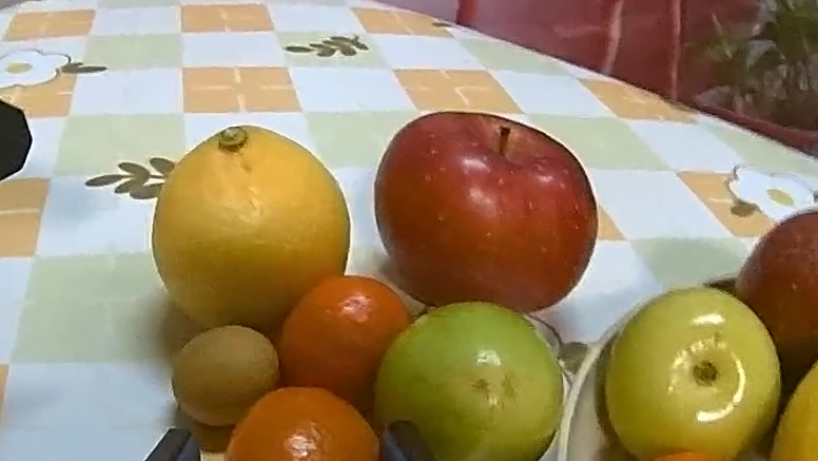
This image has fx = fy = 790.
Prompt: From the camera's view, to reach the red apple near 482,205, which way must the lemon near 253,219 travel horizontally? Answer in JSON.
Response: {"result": "right"}

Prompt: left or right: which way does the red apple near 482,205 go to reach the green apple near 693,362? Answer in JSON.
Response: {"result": "right"}

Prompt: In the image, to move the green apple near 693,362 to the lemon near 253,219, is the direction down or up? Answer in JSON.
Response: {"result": "up"}

